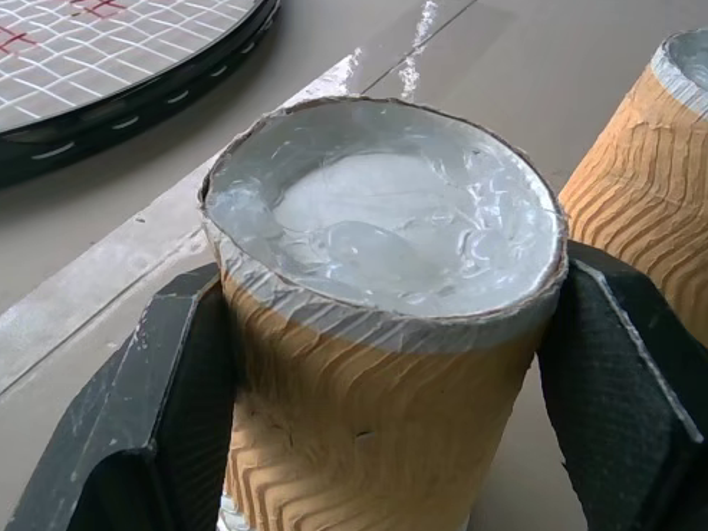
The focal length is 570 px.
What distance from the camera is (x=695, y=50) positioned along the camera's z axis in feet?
0.460

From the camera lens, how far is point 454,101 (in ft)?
0.876

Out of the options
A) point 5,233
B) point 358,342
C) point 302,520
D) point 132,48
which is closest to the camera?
point 358,342

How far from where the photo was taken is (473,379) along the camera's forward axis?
7.6 centimetres

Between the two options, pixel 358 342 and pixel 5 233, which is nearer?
pixel 358 342

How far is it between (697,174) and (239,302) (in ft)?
0.358

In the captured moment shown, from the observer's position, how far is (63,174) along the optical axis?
7.74 inches

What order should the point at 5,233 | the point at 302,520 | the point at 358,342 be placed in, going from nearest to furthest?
the point at 358,342, the point at 302,520, the point at 5,233

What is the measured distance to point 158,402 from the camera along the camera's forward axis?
6.4 cm

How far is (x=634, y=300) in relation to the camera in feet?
0.249

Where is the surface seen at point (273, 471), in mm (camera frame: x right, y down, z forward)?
(-13, 34, 94)

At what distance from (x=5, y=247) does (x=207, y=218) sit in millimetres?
126

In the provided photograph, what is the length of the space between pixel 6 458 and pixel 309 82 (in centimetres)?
19.7

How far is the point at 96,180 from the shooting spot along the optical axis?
19.8 cm

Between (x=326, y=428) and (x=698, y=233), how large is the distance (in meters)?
0.104

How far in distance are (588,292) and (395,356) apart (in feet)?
0.104

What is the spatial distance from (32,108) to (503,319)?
211 millimetres

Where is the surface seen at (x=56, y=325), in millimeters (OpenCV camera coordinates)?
(-83, 17, 156)

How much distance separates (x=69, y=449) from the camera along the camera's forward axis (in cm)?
6.1

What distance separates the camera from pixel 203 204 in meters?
0.084

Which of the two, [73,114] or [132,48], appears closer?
[73,114]

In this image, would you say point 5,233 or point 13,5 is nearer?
point 5,233

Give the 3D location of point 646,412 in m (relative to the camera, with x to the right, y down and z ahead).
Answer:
(0.033, 0.017, 0.066)
